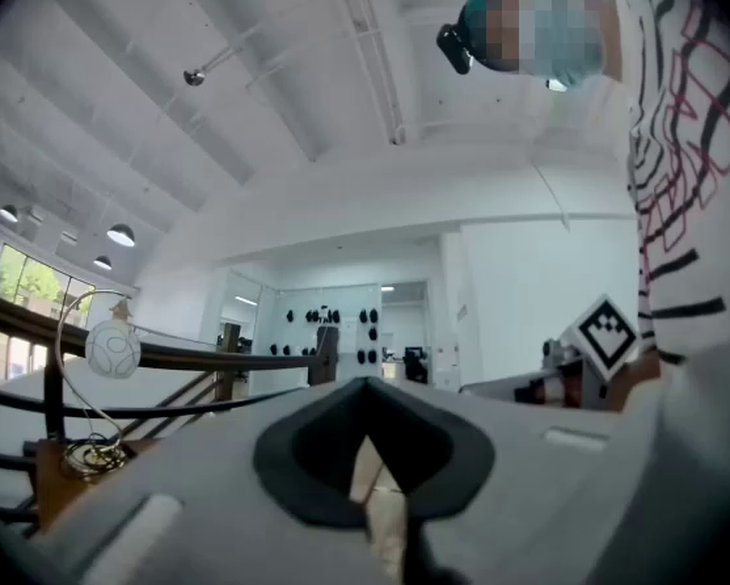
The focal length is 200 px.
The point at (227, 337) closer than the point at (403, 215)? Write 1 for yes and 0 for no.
0
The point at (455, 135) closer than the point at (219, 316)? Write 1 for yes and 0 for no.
1
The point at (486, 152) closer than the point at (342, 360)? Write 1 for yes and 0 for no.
1
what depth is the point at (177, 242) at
3.44 meters.
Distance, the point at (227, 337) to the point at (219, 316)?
1.27 meters.
